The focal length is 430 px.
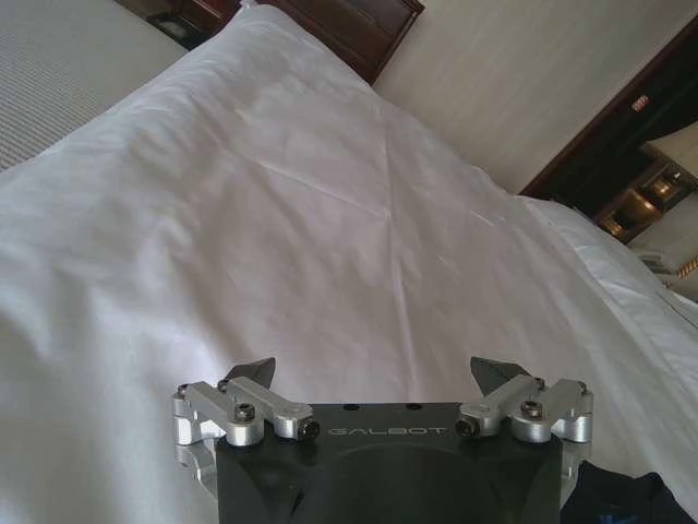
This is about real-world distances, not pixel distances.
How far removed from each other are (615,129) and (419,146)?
2.828m

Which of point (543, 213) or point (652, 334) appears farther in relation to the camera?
point (543, 213)

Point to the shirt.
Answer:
[622, 498]

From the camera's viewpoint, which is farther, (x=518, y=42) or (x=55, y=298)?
(x=518, y=42)

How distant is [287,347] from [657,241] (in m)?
2.555

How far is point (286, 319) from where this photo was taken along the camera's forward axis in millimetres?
300

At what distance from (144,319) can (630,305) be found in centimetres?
113.6

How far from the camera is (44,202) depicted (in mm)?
262

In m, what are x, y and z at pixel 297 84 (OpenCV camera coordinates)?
(-0.094, -0.320, 0.746)

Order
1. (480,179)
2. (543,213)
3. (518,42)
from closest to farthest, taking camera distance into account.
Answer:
(480,179) → (543,213) → (518,42)

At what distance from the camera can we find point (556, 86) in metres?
3.006

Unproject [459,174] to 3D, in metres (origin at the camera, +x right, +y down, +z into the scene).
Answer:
(0.242, -0.211, 0.961)

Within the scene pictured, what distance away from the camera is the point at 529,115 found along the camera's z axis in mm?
3117

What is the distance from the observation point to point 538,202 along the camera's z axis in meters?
1.507

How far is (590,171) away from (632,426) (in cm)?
316.5

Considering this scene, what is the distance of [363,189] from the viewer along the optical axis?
0.551m

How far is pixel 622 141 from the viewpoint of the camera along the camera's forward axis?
10.059 feet

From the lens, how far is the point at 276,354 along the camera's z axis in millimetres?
271
